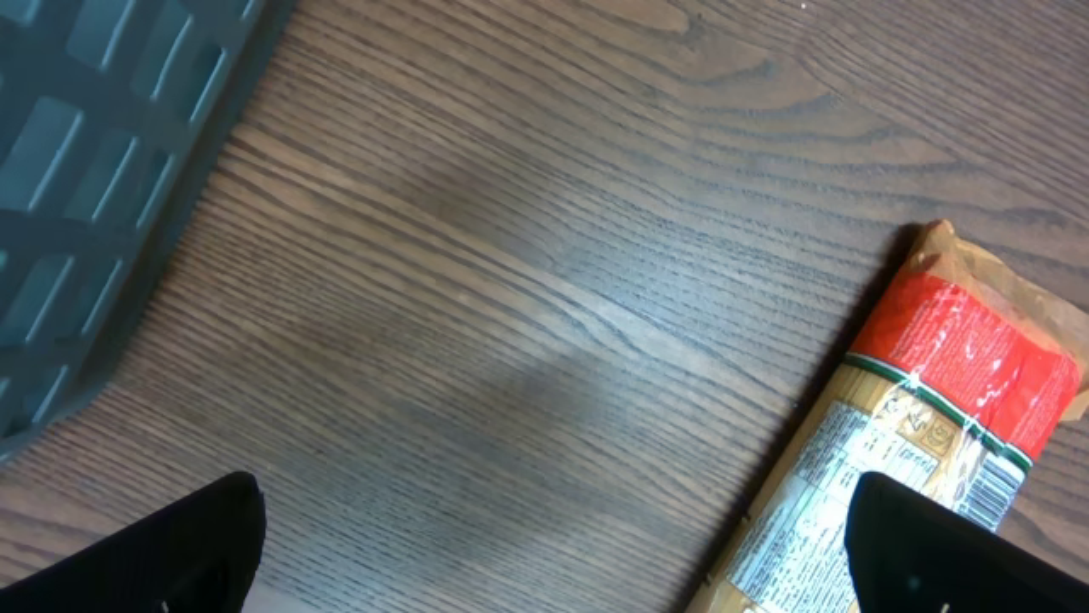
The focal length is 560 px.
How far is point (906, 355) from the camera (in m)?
0.205
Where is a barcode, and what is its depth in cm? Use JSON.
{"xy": [984, 503], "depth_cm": 20.6}
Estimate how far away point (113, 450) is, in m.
0.212
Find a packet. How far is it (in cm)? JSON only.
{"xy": [958, 382], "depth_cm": 20.4}
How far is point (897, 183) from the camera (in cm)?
23.5
